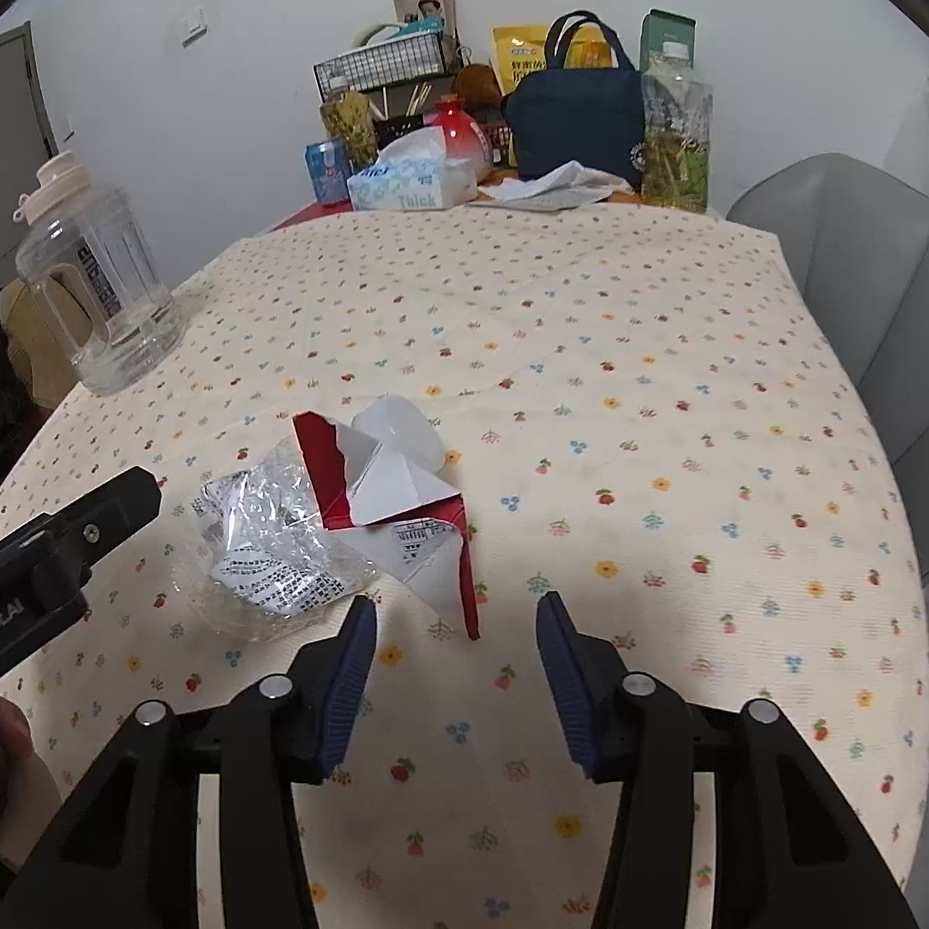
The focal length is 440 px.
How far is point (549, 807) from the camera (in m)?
0.101
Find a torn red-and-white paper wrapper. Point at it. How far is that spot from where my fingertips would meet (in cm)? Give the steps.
Where the fingertips would meet: pixel (456, 611), depth: about 12.9 cm
Torn red-and-white paper wrapper: pixel (391, 511), depth: about 13.0 cm
Forward = object depth - fingertip depth = 13.0 - 12.9 = 0.1 cm
Right of the fingertips: about -1.9 cm
Down from the fingertips: about -3.0 cm
Distance = sqrt(forward^2 + right^2 + down^2) = sqrt(0.1^2 + (-1.9)^2 + (-3.0)^2) = 3.6 cm
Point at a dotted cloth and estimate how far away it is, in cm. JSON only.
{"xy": [666, 453], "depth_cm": 17.6}
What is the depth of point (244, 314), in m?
0.332
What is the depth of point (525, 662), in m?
0.131
